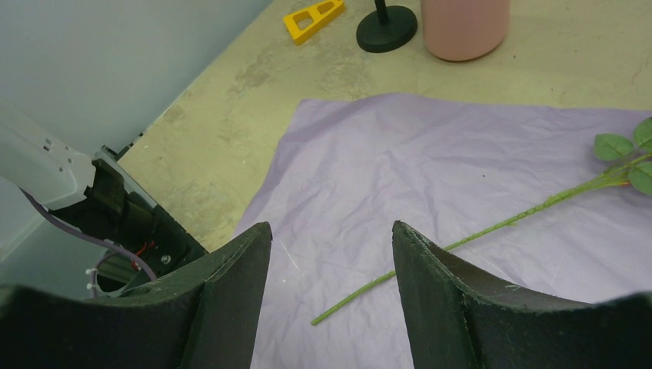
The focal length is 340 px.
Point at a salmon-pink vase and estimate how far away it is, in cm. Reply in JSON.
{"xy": [465, 24], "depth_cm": 45.4}
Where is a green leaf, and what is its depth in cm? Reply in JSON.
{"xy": [612, 145], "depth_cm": 34.4}
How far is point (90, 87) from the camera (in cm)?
64.5
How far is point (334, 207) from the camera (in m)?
0.454
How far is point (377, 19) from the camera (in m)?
0.599
